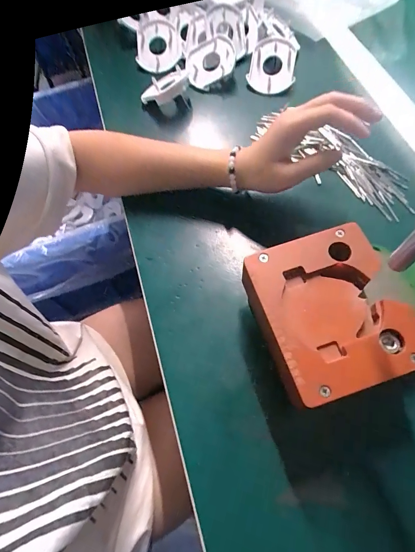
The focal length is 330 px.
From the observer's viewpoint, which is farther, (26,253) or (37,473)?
(26,253)

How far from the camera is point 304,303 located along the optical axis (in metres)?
0.248

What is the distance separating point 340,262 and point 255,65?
1.051ft

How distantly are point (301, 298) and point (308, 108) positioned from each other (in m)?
0.165

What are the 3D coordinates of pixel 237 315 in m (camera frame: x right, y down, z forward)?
(0.029, 0.038, 0.316)

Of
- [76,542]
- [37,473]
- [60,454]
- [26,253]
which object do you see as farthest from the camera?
[26,253]

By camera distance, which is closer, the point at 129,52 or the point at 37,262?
the point at 129,52

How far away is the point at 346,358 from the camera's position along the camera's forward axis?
8.89 inches

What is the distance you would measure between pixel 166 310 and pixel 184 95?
0.935ft

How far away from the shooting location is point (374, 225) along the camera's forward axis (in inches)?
13.94

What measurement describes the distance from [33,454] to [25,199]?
24.9cm

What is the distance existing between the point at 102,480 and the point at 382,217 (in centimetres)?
38.1

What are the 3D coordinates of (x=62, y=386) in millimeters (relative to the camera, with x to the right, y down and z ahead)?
(-178, 135, 401)

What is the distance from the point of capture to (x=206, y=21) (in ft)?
1.468

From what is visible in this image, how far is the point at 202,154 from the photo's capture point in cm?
32.8

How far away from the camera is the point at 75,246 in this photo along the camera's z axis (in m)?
0.559

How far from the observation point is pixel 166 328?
12.36 inches

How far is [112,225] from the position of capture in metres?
0.553

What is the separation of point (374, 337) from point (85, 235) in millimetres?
469

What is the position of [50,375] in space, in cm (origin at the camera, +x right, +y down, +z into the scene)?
(-19.3, 12.2, 40.2)

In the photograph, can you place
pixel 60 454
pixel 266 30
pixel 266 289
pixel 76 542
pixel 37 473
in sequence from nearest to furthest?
pixel 266 289 < pixel 37 473 < pixel 60 454 < pixel 76 542 < pixel 266 30

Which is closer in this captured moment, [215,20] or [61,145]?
[61,145]

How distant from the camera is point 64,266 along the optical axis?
583 millimetres
